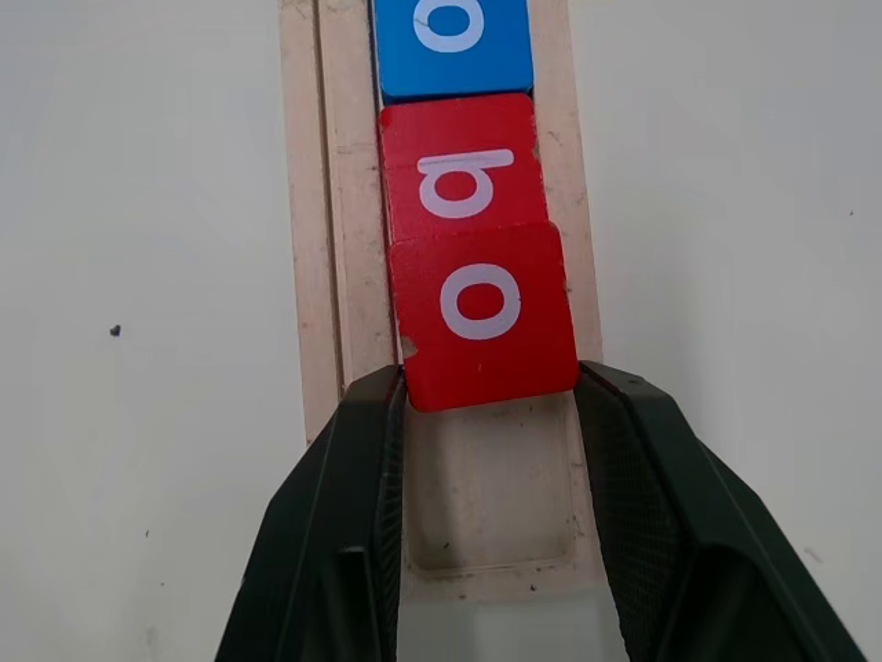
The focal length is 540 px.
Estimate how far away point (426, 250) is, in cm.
9.3
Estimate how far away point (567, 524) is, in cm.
11.4
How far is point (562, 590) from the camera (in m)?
0.114
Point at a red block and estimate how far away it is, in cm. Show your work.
Pixel: (460, 157)
Edge pixels: (384, 174), (536, 155)
Span in pixels = sqrt((536 - 384)^2 + (174 - 155)^2) = 153 px
Actual span ≈ 3.1 cm
Depth = focal length * actual span / span in pixels = 540 * 3.1 / 153 = 10.9 cm
